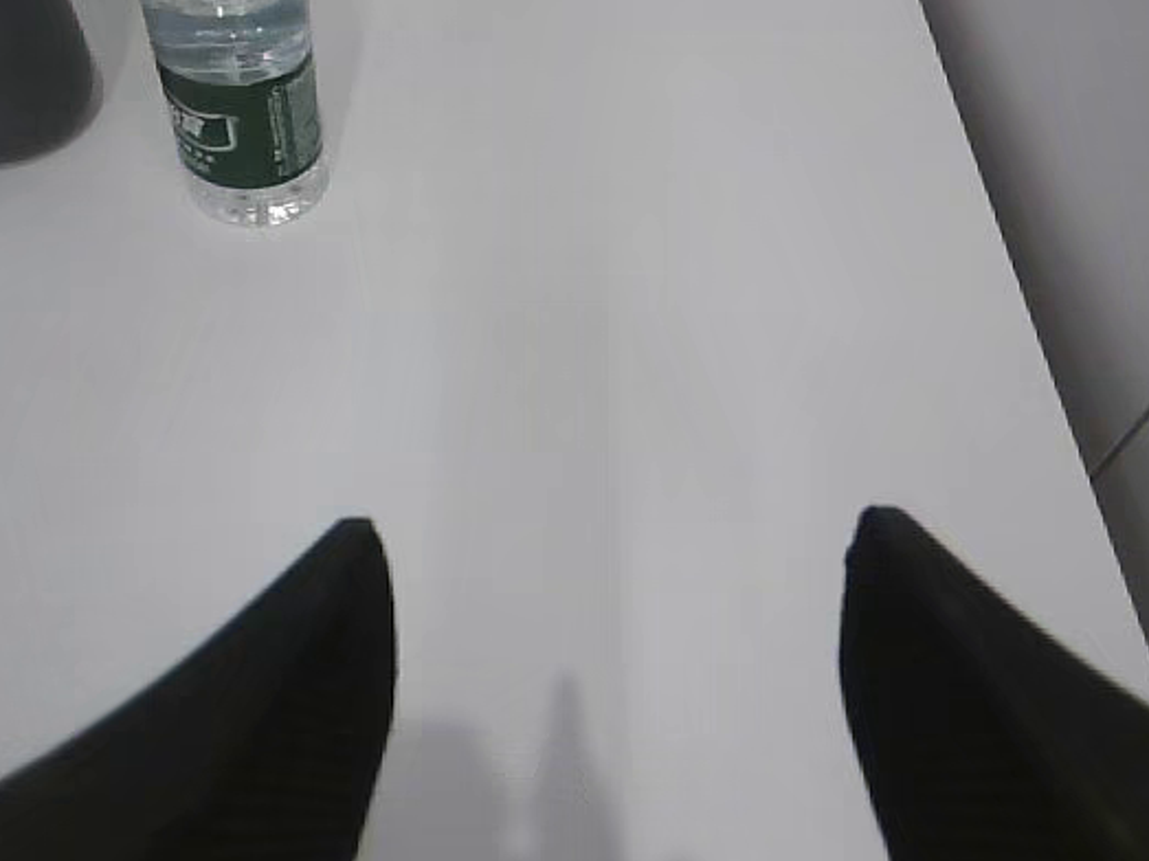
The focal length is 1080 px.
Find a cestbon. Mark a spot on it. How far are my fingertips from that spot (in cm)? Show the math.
Where the fingertips would meet: at (627, 603), depth ≈ 12.1 cm
Cestbon: at (233, 56), depth ≈ 37.3 cm
Ahead = object depth - fingertip depth = 37.3 - 12.1 = 25.2 cm
Right of the fingertips ≈ -13.8 cm
Down from the fingertips ≈ -13.6 cm
Total distance = √(ahead² + right² + down²) = √(25.2² + (-13.8)² + (-13.6)²) = 31.8 cm
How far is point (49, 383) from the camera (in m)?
0.393
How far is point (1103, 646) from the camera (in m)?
0.385
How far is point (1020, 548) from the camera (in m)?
0.406
